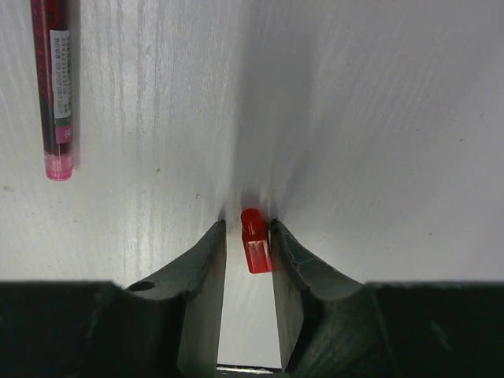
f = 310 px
1. how far ahead of the gripper tips is the red-ended pen near x=50, y=13 along its axis
Measure in meters. Tell me briefly.
Approx. 0.017 m.
2. Would lining up on the red-ended pen near x=50, y=13 mean heading right? Write 1 for yes and 0 for no.
0
3. sideways offset the red cap vs gripper
Measure in meters. Tell me briefly.
Roughly 0.003 m right.
